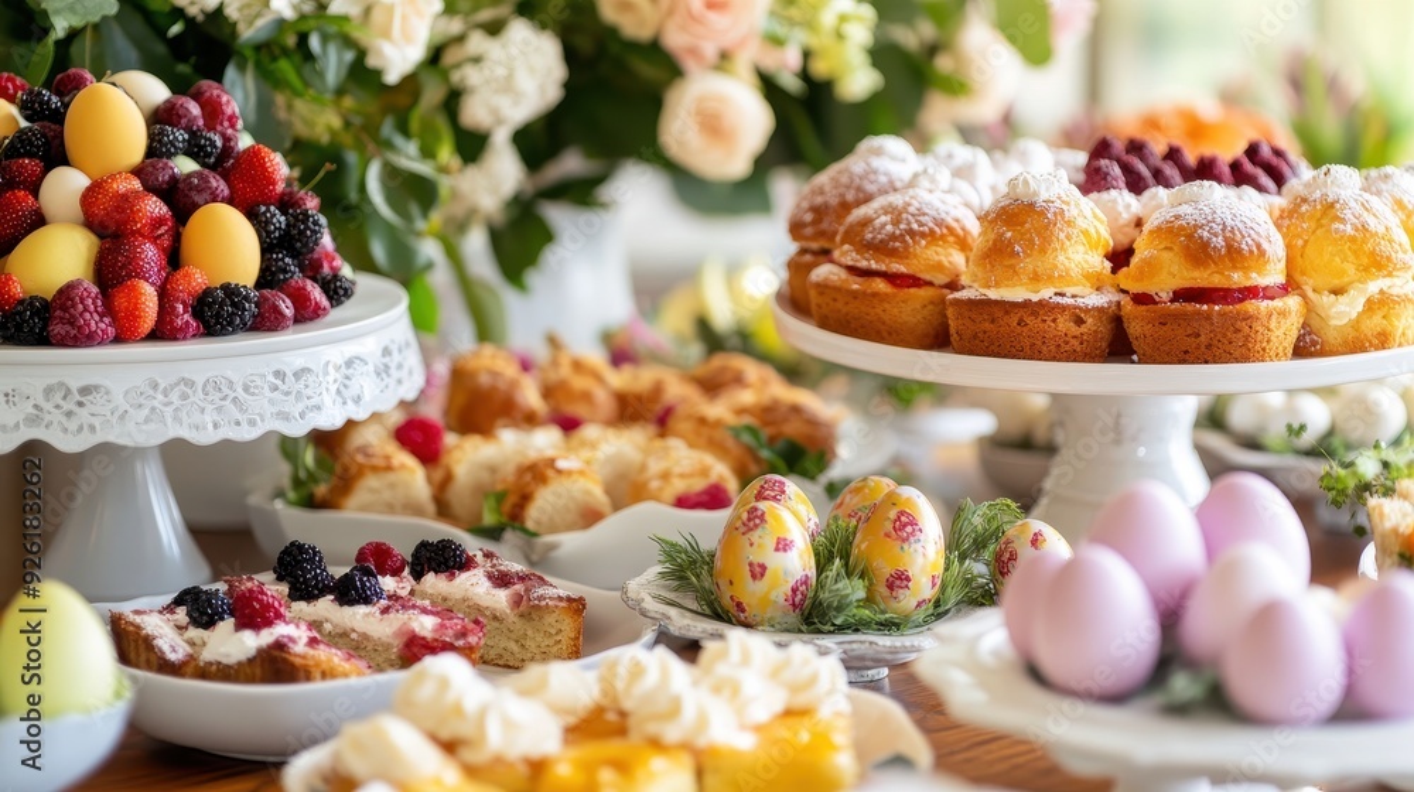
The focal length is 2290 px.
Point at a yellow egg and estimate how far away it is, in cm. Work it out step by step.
Location: (901, 552)
Opposite edges: (901, 487), (901, 615)
Size in pixels = 615 − 487 = 128 px
Physical size ≈ 5.3 cm
Depth = focal length × physical size ÷ size in pixels = 2290 × 5.3 ÷ 128 = 94.8 cm
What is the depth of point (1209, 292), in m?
1.041
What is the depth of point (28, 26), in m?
1.170
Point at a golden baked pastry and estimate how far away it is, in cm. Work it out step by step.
Location: (1038, 277)
Opposite edges: (1021, 358), (1061, 171)
Size in pixels = √((1061 − 1021)² + (358 − 171)²) = 191 px
Physical size ≈ 8.8 cm
Depth = focal length × physical size ÷ size in pixels = 2290 × 8.8 ÷ 191 = 105.5 cm
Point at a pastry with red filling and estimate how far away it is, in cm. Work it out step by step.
Location: (1209, 283)
Opposite edges: (1168, 197), (1250, 362)
Size in pixels = √((1250 − 1168)² + (362 − 197)²) = 184 px
Physical size ≈ 8.4 cm
Depth = focal length × physical size ÷ size in pixels = 2290 × 8.4 ÷ 184 = 104.5 cm
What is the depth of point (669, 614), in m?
0.954
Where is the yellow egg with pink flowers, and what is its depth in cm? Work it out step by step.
Location: (764, 566)
Opposite edges: (761, 501), (767, 628)
Size in pixels = √((767 − 761)² + (628 − 501)²) = 127 px
Physical size ≈ 5.3 cm
Depth = focal length × physical size ÷ size in pixels = 2290 × 5.3 ÷ 127 = 95.6 cm
